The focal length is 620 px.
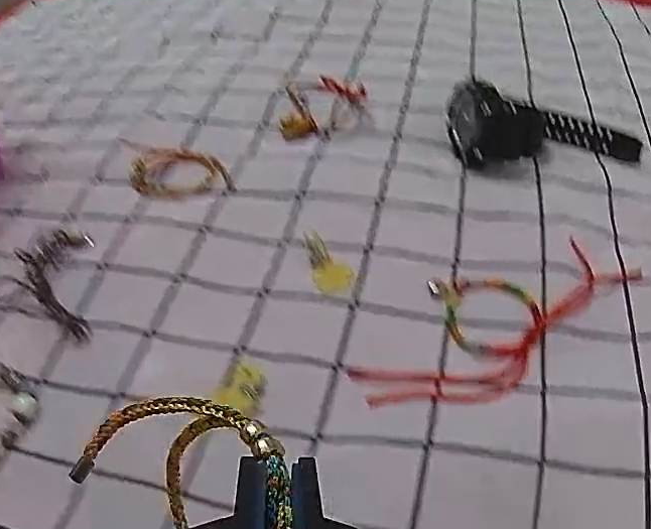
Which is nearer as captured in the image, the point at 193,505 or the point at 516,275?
the point at 193,505

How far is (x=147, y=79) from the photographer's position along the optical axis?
50.0cm

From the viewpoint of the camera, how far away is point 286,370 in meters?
0.280

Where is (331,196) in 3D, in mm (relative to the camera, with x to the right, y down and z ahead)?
(4, -40, 370)

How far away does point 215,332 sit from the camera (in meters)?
0.298

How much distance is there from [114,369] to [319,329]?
10.2 cm

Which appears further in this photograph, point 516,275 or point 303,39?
point 303,39

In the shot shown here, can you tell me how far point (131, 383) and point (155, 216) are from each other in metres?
0.122

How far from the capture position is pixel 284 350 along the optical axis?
0.949ft

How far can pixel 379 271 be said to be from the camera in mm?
323

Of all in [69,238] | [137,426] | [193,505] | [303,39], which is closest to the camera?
[193,505]

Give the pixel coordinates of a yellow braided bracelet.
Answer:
[178,408]

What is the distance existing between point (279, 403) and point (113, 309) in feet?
0.358

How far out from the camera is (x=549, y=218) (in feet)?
1.127

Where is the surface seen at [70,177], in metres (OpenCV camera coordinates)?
(-0.175, -0.064, 0.402)

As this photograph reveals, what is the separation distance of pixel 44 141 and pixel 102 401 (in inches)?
10.43

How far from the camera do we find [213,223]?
357 mm

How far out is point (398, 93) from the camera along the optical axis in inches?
18.03
